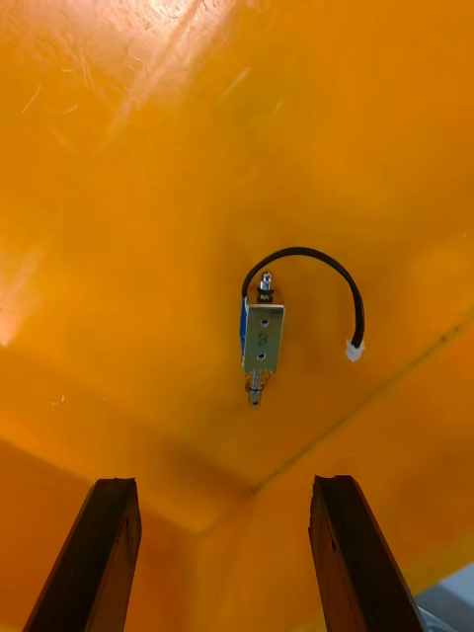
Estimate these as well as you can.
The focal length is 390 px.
1. What depth would a depth sensor at the camera report for point (457, 247)? Round it.
0.14 m.
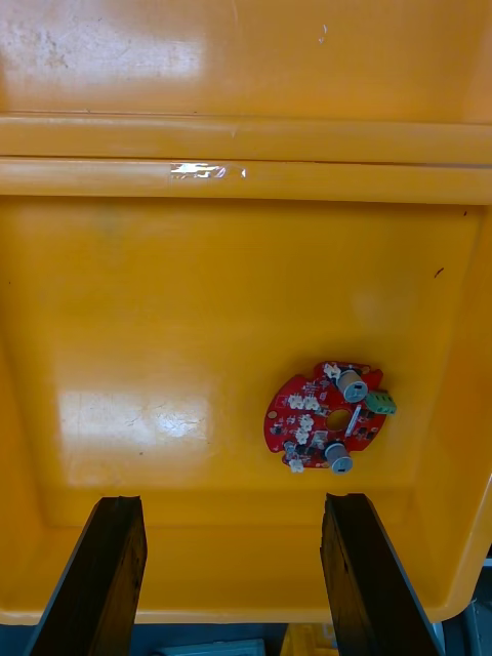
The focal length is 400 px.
2. What depth would a depth sensor at the camera report for point (165, 42)? Round it.
0.20 m.
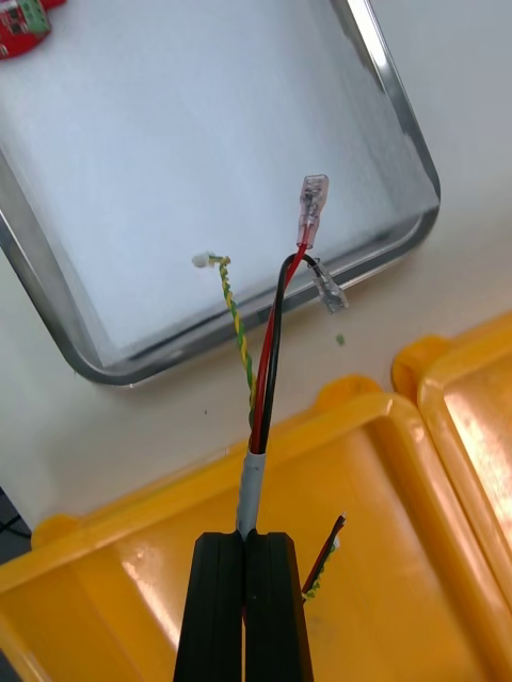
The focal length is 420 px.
3. What depth would a depth sensor at the camera report for the metal tray at (396, 112)? Round it.
0.24 m.
